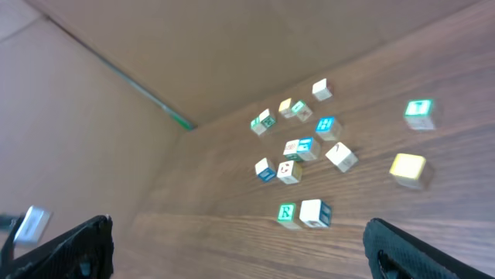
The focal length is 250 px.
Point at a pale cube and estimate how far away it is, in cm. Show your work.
Pixel: (341, 156)
Edges: (332, 147), (351, 166)
Span in the image = √((351 − 332)² + (166 − 147)²) = 27 px
Physical span ≈ 3.9 cm
Depth = focal length × physical span ÷ span in the image = 250 × 3.9 ÷ 27 = 36.1 cm
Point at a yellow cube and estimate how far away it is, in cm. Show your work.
Pixel: (411, 170)
Edges: (406, 186), (416, 155)
Span in the image = √((416 − 406)² + (186 − 155)²) = 33 px
Physical span ≈ 4.0 cm
Depth = focal length × physical span ÷ span in the image = 250 × 4.0 ÷ 33 = 30.3 cm
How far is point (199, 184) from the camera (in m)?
0.719
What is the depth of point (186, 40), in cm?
70.5
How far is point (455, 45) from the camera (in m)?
0.388
